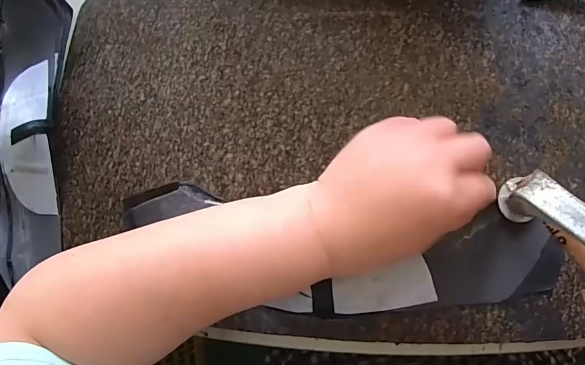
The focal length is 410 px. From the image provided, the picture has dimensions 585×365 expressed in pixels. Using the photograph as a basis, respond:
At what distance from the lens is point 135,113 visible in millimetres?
345

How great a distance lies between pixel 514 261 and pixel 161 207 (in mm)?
269

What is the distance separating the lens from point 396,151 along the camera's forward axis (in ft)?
0.682

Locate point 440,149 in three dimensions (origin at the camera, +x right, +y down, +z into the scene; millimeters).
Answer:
(77, -18, 204)

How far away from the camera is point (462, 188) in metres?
0.200

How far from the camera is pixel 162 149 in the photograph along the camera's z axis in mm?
333

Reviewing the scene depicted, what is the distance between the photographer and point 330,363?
350 mm

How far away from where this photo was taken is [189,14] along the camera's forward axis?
1.123 ft

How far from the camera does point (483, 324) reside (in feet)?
0.848

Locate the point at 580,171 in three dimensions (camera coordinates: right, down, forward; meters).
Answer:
(0.211, -0.009, 0.247)

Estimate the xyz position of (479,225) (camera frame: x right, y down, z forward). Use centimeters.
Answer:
(13.0, 3.1, 26.4)

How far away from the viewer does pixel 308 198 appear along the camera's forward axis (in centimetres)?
22.6

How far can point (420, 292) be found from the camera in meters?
0.263
